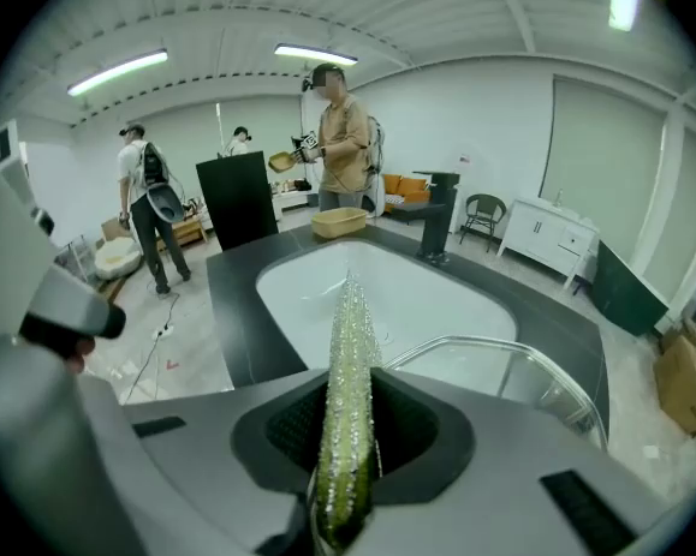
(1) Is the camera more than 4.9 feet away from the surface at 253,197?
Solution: no
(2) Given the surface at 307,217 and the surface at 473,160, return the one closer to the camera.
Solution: That's the surface at 473,160.
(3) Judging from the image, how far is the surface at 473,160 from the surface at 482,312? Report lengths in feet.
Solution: My estimate is 10 feet.
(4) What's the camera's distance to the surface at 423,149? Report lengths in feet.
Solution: Depth: 8 feet.
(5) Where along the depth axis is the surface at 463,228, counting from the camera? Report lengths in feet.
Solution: The surface at 463,228 sits about 8 feet away.
